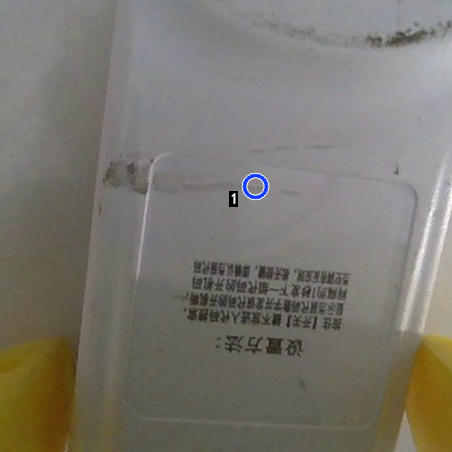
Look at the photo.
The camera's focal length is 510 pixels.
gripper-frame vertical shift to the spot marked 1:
39 millimetres up
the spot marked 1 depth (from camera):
72 millimetres
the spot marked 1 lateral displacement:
2 millimetres to the right
